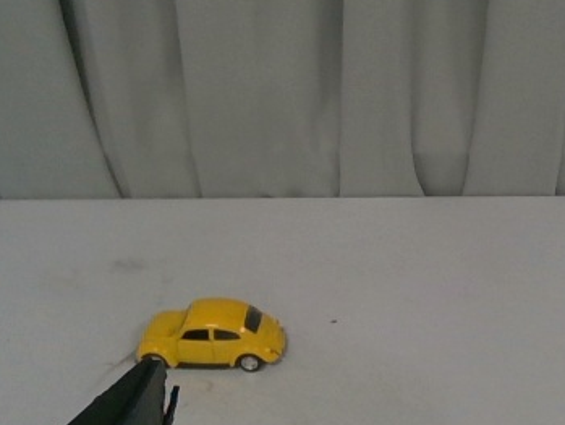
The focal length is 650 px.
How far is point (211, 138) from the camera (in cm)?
61.1
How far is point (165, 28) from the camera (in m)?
0.570
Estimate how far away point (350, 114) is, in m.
0.602
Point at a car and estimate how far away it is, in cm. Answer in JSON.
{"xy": [220, 331], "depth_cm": 43.4}
